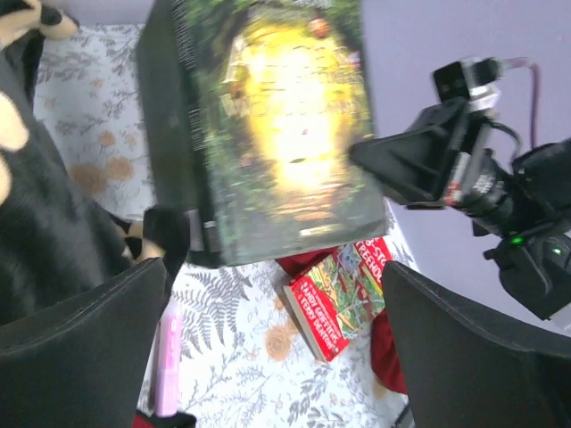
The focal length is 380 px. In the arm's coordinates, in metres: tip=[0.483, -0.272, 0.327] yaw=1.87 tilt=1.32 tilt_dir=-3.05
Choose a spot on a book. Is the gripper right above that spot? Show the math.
Book: pixel (251, 66)
Spot straight below the gripper: (83, 327)
Gap right in the picture ~ 0.029 m
Gap up in the picture ~ 0.166 m
Picture right, in the arm's axes = (cos(yaw), sin(yaw)) = (cos(1.87), sin(1.87)) = (-0.295, 0.956)
Picture up, in the arm's axes = (-sin(yaw), cos(yaw)) = (-0.956, -0.295)
Move = gap right * picture right + gap up * picture up = 0.029 * (-0.295, 0.956) + 0.166 * (-0.956, -0.295) = (-0.167, -0.021) m
Target = tip + move = (0.483, -0.272) + (-0.167, -0.021) = (0.316, -0.293) m
Distance to move = sqrt((-0.167)**2 + (-0.021)**2) = 0.168 m
Lined up (within 0.02 m)? 0.168 >= 0.02, so no
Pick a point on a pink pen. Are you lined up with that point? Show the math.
Pink pen: pixel (169, 345)
Spot straight below the gripper: (83, 327)
Gap right in the picture ~ 0.085 m
Gap up in the picture ~ -0.015 m
Picture right, in the arm's axes = (cos(yaw), sin(yaw)) = (cos(1.87), sin(1.87)) = (-0.295, 0.956)
Picture up, in the arm's axes = (-sin(yaw), cos(yaw)) = (-0.956, -0.295)
Move = gap right * picture right + gap up * picture up = 0.085 * (-0.295, 0.956) + (-0.015) * (-0.956, -0.295) = (-0.011, 0.086) m
Target = tip + move = (0.483, -0.272) + (-0.011, 0.086) = (0.472, -0.186) m
Distance to move = sqrt((-0.011)**2 + 0.086**2) = 0.087 m
Lined up (within 0.02 m)? 0.087 >= 0.02, so no
